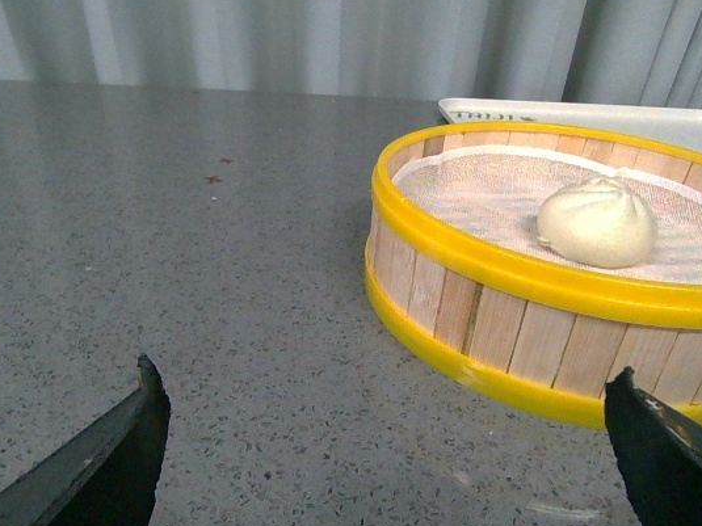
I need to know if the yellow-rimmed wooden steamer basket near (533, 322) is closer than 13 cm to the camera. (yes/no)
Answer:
No.
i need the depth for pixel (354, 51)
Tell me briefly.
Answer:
The camera is separated from pixel (354, 51) by 70.8 cm.
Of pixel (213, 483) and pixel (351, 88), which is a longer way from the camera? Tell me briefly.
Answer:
Of pixel (213, 483) and pixel (351, 88), the one farther from the camera is pixel (351, 88).
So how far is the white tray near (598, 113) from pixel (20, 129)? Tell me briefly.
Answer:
Going straight from the white tray near (598, 113) to pixel (20, 129) covers 66.6 cm.
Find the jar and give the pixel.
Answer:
I can't tell, because I don't see any jar.
